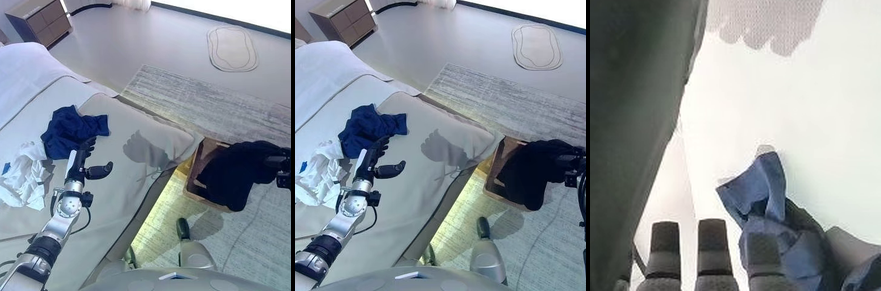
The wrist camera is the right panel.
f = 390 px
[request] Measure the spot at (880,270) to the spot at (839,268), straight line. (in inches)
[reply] Around 3.7 in.
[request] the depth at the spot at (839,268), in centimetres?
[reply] 49.5 cm from the camera.
